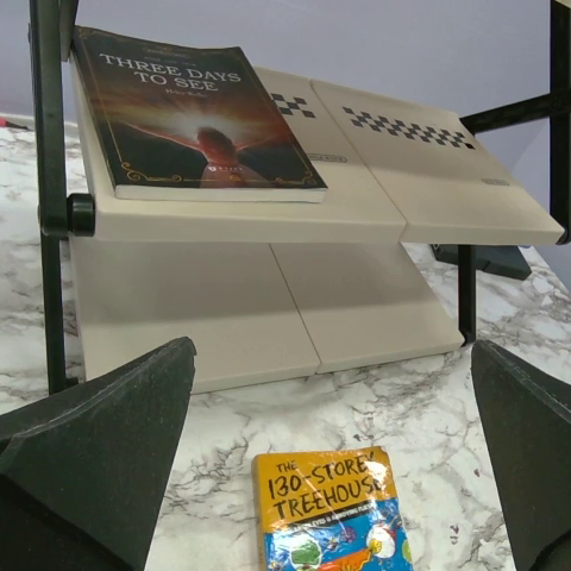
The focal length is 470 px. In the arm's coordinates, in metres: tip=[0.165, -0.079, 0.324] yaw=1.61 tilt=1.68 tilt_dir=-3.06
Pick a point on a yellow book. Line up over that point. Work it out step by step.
Yellow book: pixel (327, 504)
Spot straight below the gripper: below the picture
Offset right in the picture ≈ 0.106 m
Offset up in the picture ≈ 0.077 m
Picture right, in the arm's axes = (cos(yaw), sin(yaw)) = (cos(1.61), sin(1.61)) = (-0.039, 0.999)
Picture up, in the arm's axes = (-sin(yaw), cos(yaw)) = (-0.999, -0.039)
Move = offset right · picture right + offset up · picture up = 0.106 · (-0.039, 0.999) + 0.077 · (-0.999, -0.039) = (-0.081, 0.103) m
Goal = tip + move = (0.165, -0.079) + (-0.081, 0.103) = (0.084, 0.024) m
Distance to move = √((-0.081)² + 0.103²) = 0.131 m
Lined up before the move (within 0.02 m)? 0.131 ≥ 0.02, so no
